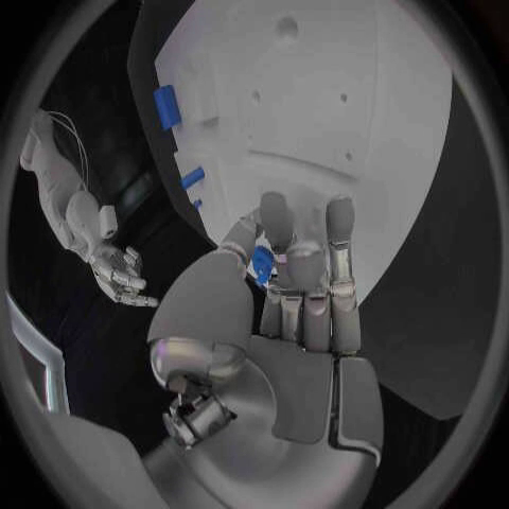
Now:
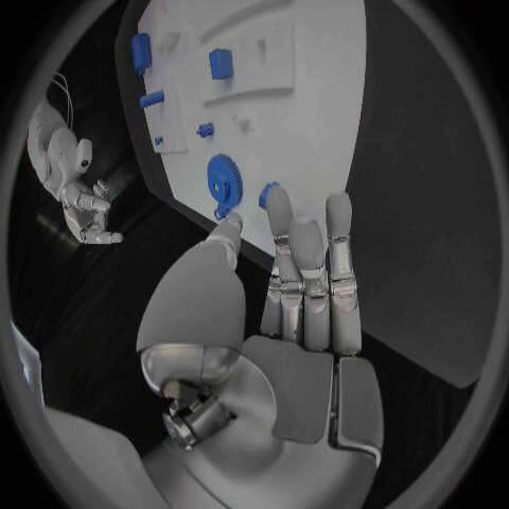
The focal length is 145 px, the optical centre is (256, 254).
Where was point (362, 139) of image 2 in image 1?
[380, 292]
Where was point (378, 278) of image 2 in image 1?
[376, 354]
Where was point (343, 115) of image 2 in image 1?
[370, 281]
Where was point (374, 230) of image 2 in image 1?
[376, 334]
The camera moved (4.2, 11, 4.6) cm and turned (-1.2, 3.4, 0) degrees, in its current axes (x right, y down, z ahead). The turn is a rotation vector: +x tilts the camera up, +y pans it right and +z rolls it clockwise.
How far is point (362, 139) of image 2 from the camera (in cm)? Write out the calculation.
In image 1: (380, 292)
Lens distortion: too large to triangulate
Depth ≈ 8.8 cm
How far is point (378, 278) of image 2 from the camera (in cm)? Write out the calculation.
In image 1: (376, 354)
Lens distortion: too large to triangulate
Depth ≈ 14.3 cm
